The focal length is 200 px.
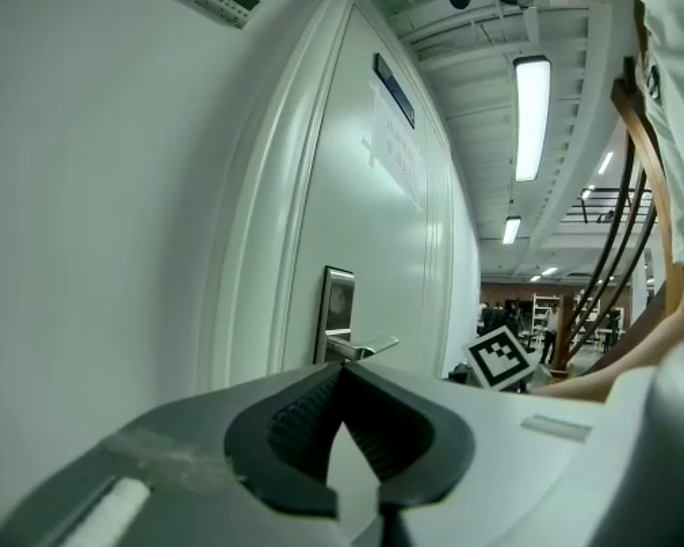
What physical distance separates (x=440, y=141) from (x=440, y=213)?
0.48 metres

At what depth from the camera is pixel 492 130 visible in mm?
1221

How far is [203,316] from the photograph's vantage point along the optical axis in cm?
17.0

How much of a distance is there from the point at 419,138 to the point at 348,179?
1.826ft

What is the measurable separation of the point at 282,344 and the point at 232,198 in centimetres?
18.8

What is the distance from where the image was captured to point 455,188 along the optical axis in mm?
1359

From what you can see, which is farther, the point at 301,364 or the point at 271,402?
the point at 301,364

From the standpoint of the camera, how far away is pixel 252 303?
8.15 inches

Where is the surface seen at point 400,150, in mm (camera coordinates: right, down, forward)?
(176, -360, 532)

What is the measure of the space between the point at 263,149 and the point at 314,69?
8.17 inches

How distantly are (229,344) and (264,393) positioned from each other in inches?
5.43

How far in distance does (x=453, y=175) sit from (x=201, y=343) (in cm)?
165.2

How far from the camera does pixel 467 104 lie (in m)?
1.07

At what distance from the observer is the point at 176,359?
0.501 ft

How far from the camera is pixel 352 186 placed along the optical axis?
36.1cm

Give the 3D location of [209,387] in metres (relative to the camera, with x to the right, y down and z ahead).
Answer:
(-0.130, 0.117, 0.169)

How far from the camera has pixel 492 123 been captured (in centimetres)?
115.7

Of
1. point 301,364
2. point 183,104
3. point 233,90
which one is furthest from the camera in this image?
point 301,364

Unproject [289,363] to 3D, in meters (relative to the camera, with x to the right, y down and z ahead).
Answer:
(-0.073, 0.127, 0.272)

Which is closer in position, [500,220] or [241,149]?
[241,149]

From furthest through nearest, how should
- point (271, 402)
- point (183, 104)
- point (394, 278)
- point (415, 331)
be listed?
1. point (415, 331)
2. point (394, 278)
3. point (183, 104)
4. point (271, 402)

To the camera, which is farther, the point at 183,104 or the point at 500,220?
the point at 500,220

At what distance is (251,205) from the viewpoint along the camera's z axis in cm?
18.5
